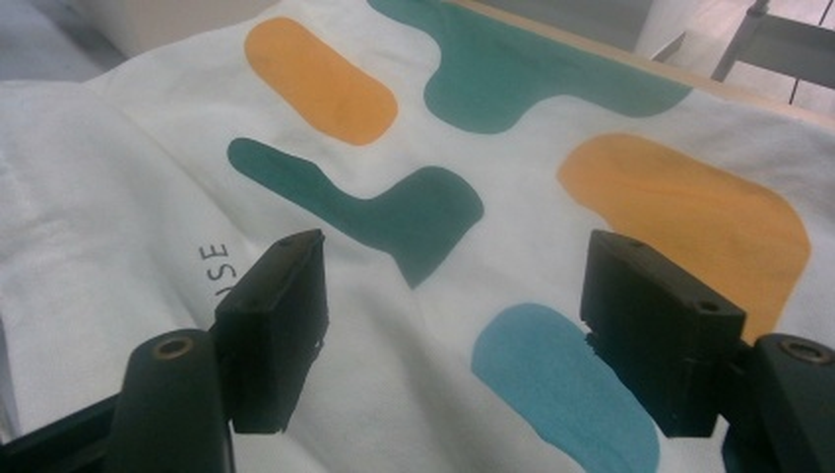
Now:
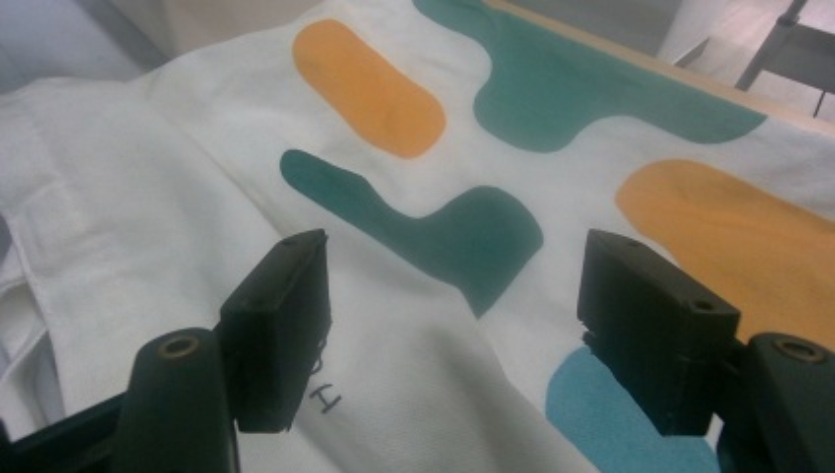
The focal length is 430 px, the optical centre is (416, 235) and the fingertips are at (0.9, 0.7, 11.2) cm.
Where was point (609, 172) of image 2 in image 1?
[551, 149]
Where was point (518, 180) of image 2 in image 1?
[465, 160]
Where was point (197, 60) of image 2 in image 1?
[153, 59]
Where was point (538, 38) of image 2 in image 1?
[485, 27]
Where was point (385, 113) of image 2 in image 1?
[336, 103]
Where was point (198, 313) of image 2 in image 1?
[146, 291]
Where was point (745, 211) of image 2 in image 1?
[675, 178]
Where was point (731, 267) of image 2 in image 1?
[661, 229]
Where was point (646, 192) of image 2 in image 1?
[586, 165]
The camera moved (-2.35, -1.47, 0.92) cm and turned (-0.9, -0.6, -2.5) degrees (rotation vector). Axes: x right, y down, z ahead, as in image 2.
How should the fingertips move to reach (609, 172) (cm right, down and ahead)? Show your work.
In image 1: (551, 149)
Lens distortion: small
Without the rotation = (551, 149) rotated by (0.9, 0.6, 2.5) degrees = (560, 148)
Shift in x = 560 - 609 = -49 px
Pixels from centre = 560 - 416 = 144 px
Depth = (focal length * move right - pixels from centre * move ahead) / shift = (430 * (-2.35) - 144 * 0.92) / (-49) = (-1010.5 - 132.48) / (-49) = -1142.98 / (-49) = 23.3 cm
Right of the camera = (x - centre x) * depth / focal length = (609 - 416) * 23.3 / 430 = 10.5 cm
Down from the camera = (y - centre y) * depth / focal length = (172 - 235) * 23.3 / 430 = -3.4 cm
From the fingertips = (right, down, depth) - fingertips = (10.5, -3.4, 23.3) - (0.9, 0.7, 11.2) = (9.6, -4.1, 12.1) cm
Between the fingers? no
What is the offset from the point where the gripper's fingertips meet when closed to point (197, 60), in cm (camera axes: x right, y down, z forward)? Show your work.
In image 1: (153, 59)
Lens distortion: small
Without the rotation = (153, 59) rotated by (0.9, 0.6, 2.5) degrees = (165, 41)
Shift in x = 165 - 197 = -32 px
Pixels from centre = 165 - 416 = -251 px
Depth = (focal length * move right - pixels from centre * move ahead) / shift = (430 * (-2.35) - (-251) * 0.92) / (-32) = (-1010.5 - (-230.92)) / (-32) = -779.58 / (-32) = 24.4 cm
Right of the camera ~ -12.6 cm
Down from the camera ~ -10.0 cm
From the fingertips = (right, down, depth) - fingertips = (-12.6, -10.0, 24.4) - (0.9, 0.7, 11.2) = (-13.5, -10.7, 13.2) cm
Between the fingers? no
